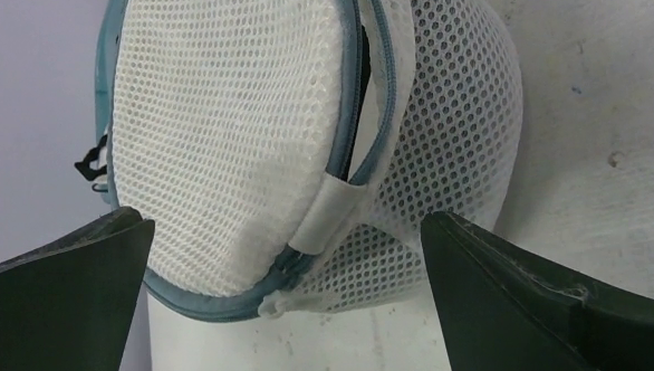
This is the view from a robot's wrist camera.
the point at x=384, y=202 distance from viewpoint (inches):
6.4
which farther the point at x=308, y=26 or the point at x=79, y=209:
point at x=79, y=209
the point at x=398, y=213 vs the point at x=535, y=171 farther:
point at x=535, y=171
depth to the point at x=35, y=327 (inches):
3.2
the point at x=207, y=74 camera depth (inches):
7.4
3D distance between the point at x=308, y=26 and the point at x=35, y=327 (inches):
4.0
